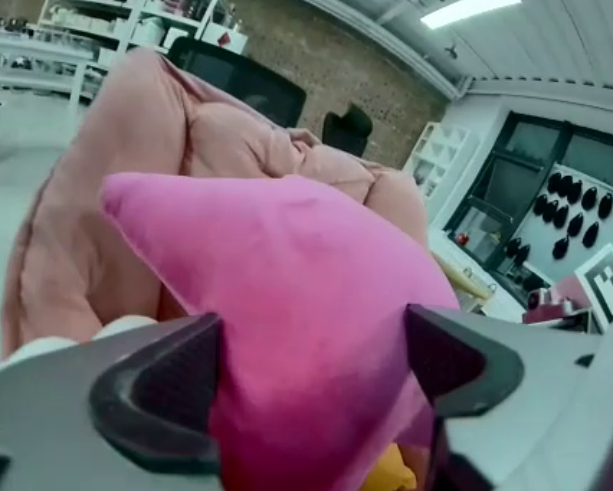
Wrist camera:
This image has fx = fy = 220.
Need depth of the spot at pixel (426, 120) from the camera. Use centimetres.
Close to 292.4 cm.

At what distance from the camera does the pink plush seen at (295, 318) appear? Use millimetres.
Its depth is about 79 mm.

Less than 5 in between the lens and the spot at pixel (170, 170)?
No

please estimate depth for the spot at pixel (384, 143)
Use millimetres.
3118 mm, roughly.

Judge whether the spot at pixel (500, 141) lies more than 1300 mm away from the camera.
Yes

